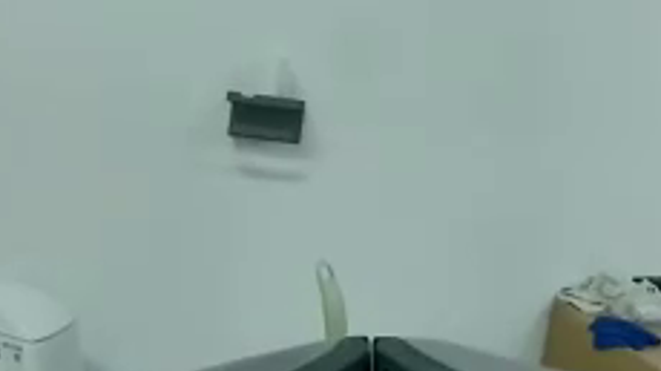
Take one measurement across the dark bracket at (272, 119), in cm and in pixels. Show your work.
Real size ~ 15.1 cm
Edges: (232, 115), (303, 122)
Apparent size = sqrt((303 - 232)**2 + (122 - 115)**2) = 71 px
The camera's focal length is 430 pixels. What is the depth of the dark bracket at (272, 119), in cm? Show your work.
Depth = focal length * real size / apparent size = 430 * 15.1 / 71 = 91.5 cm
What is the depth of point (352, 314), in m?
0.930
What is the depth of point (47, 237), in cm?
83.0
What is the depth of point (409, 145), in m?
0.959
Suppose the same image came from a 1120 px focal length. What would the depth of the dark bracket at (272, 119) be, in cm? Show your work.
Depth = focal length * real size / apparent size = 1120 * 15.1 / 71 = 238.2 cm
